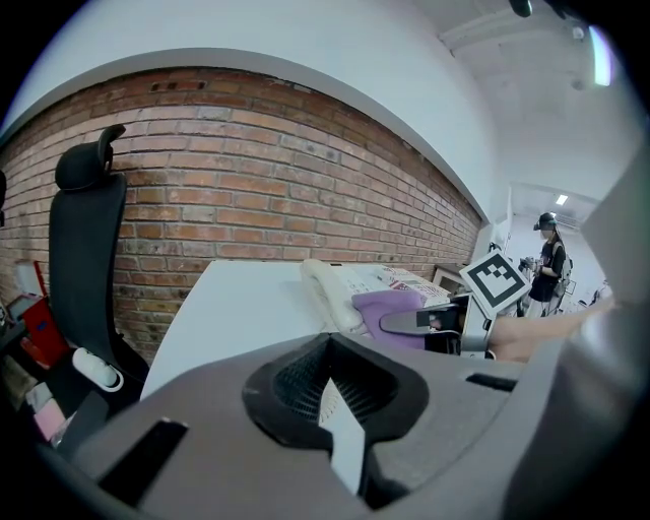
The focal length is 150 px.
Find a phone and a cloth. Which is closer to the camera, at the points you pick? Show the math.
Phone: pixel (330, 297), depth ≈ 27.1 cm
Cloth: pixel (373, 306), depth ≈ 22.4 cm
Compare the depths: 22.4 < 27.1
Closer: cloth
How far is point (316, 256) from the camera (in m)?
0.66
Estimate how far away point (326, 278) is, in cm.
30.6
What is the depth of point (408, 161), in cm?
73.2
